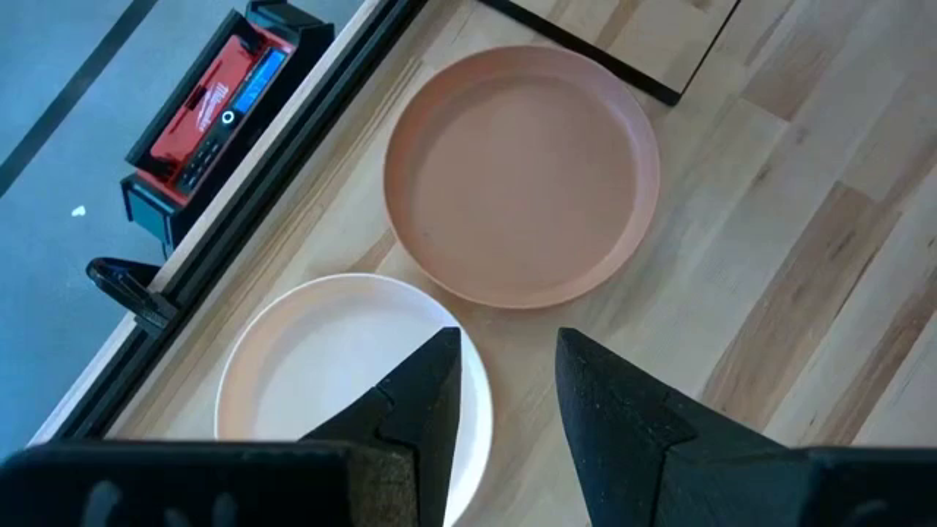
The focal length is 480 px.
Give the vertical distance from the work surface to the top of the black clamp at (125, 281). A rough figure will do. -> 38 mm
